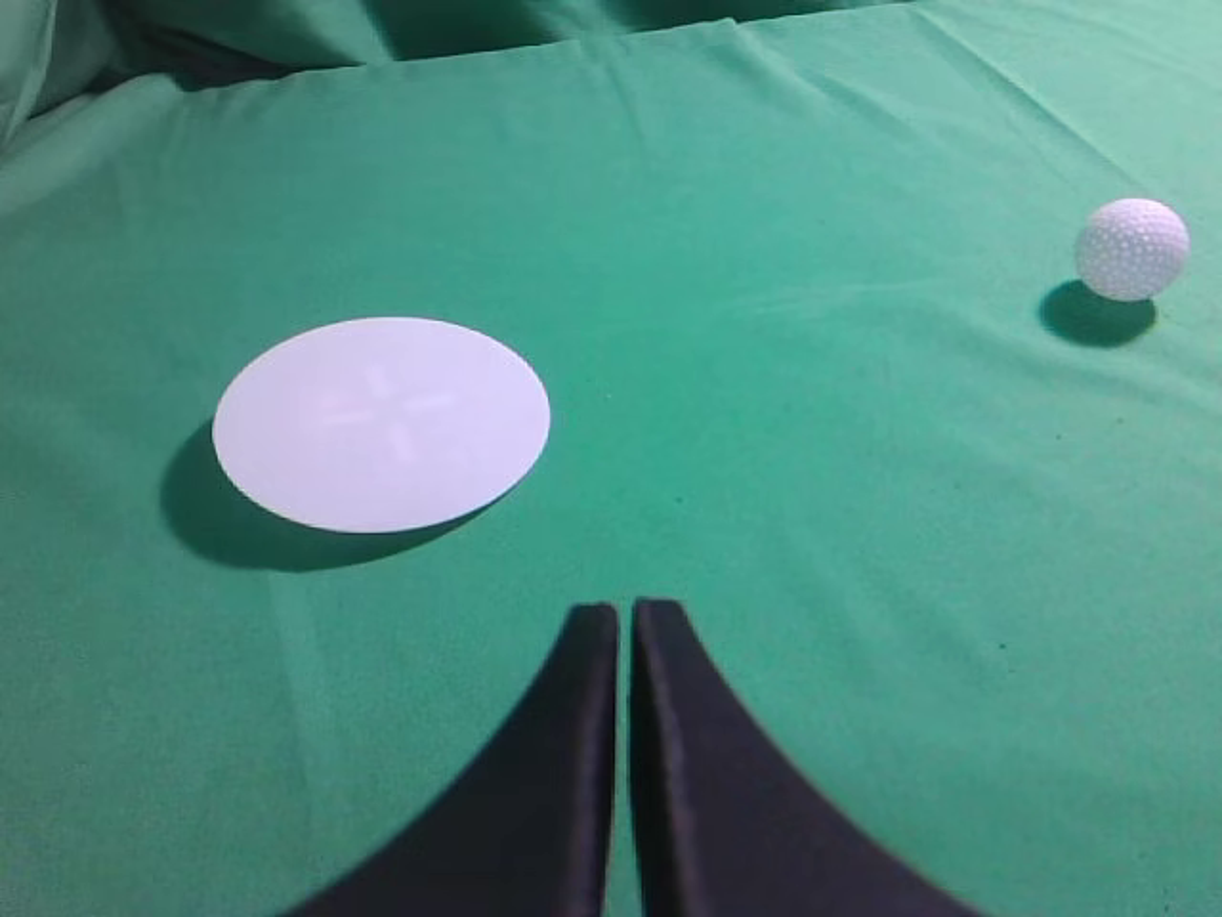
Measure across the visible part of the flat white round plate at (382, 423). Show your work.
Physical size ≈ 11.7 cm
Edge pixels: (212, 425), (548, 425)
Size in the image = 548 − 212 = 336 px
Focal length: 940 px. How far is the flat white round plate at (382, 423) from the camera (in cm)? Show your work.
Distance from the camera = focal length × physical size ÷ size in the image = 940 × 11.7 ÷ 336 = 32.7 cm
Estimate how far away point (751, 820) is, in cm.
7.2
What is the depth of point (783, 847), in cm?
6.8
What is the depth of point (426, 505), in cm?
30.7
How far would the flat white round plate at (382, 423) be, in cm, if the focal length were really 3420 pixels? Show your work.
Distance from the camera = focal length × physical size ÷ size in the image = 3420 × 11.7 ÷ 336 = 119.1 cm
